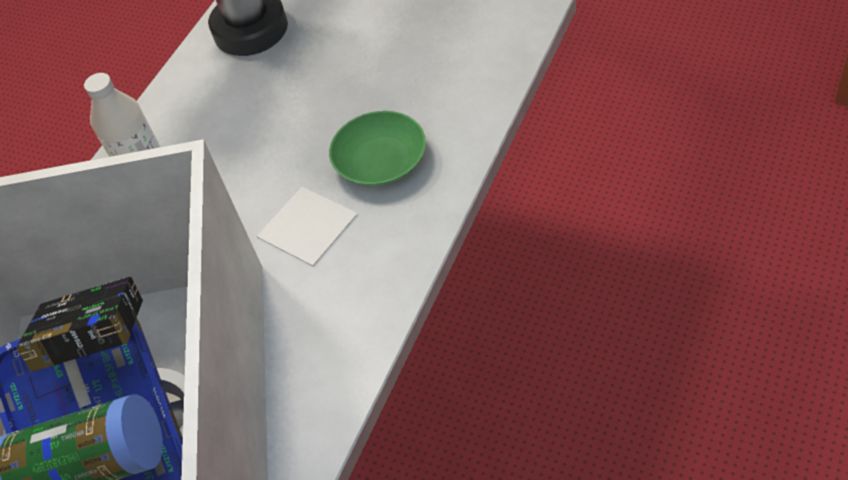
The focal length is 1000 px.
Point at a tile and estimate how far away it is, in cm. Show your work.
Pixel: (307, 226)
Endpoints: (284, 251), (328, 199)
Apparent size = √((328 - 284)² + (251 - 199)²) = 68 px
Actual size ≈ 8.6 cm
Distance = focal length · actual size / apparent size = 1000 · 8.6 / 68 = 126.5 cm
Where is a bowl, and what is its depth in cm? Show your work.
Pixel: (377, 148)
Endpoints: (329, 148), (424, 148)
Apparent size = 424 - 329 = 95 px
Actual size ≈ 11.8 cm
Distance = focal length · actual size / apparent size = 1000 · 11.8 / 95 = 124.2 cm
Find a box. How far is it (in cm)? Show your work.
Pixel: (81, 324)
Endpoints: (18, 343), (140, 305)
Apparent size = √((140 - 18)² + (343 - 305)²) = 128 px
Actual size ≈ 11.0 cm
Distance = focal length · actual size / apparent size = 1000 · 11.0 / 128 = 85.9 cm
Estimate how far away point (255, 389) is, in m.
1.02
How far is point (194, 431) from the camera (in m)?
0.80
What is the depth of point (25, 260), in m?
1.09
